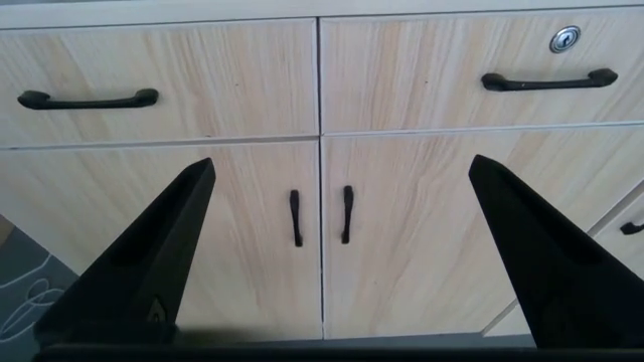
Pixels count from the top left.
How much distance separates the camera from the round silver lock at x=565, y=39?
13.7 inches
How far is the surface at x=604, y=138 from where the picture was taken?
18.8 inches
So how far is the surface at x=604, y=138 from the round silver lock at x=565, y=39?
8.6 inches
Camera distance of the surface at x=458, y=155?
18.5 inches
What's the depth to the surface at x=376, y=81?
14.0 inches
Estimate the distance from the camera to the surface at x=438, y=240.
25.7 inches
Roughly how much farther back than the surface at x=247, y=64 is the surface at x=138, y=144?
2.8 inches
